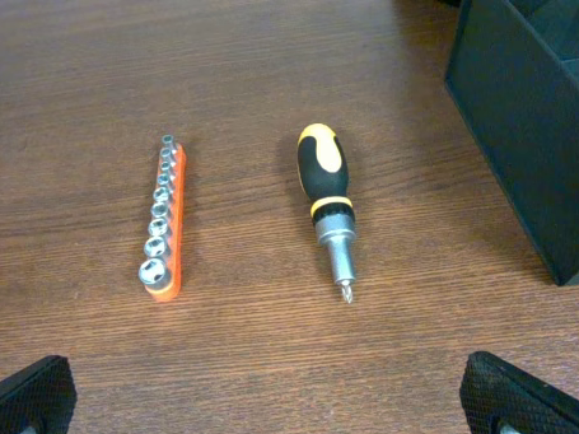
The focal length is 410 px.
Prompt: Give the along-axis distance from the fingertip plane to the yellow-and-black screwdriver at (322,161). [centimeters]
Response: 17.0

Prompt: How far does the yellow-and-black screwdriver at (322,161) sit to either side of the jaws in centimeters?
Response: right by 3.2

